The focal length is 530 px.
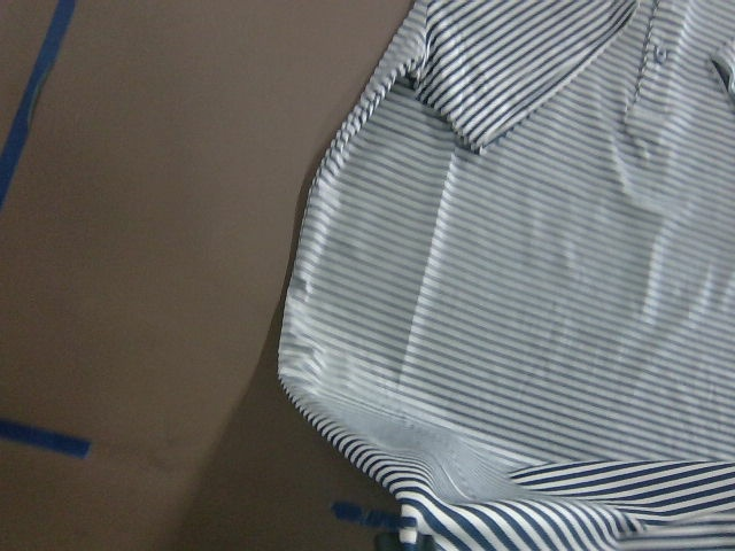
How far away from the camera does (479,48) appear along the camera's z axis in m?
0.366

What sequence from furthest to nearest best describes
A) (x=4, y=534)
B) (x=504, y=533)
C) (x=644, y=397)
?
(x=644, y=397) > (x=4, y=534) > (x=504, y=533)

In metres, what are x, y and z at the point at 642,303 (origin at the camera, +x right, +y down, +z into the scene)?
(0.194, 0.018, 0.377)

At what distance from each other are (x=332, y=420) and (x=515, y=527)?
0.398 feet

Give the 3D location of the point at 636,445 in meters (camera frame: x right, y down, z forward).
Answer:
(0.185, 0.115, 0.367)

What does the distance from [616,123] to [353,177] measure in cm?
19.7

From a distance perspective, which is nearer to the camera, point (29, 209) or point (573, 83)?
point (29, 209)

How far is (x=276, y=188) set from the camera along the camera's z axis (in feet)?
1.100

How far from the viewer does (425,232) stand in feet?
1.153

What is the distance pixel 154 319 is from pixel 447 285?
0.184 metres

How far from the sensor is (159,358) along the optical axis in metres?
0.318

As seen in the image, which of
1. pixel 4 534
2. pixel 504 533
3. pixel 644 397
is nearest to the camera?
pixel 504 533

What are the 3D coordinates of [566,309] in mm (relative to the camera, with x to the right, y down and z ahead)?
(136, 21, 365)

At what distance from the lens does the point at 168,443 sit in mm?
317

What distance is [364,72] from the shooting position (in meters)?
0.349

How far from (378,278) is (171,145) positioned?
0.151 m

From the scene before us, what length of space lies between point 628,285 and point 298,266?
231 mm

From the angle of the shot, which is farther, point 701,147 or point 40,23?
point 701,147

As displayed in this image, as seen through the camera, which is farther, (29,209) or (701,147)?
(701,147)

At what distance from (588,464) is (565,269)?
0.128 meters

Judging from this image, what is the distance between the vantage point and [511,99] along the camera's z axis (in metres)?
0.368

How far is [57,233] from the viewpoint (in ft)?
1.026

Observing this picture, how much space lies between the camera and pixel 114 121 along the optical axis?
1.048 ft
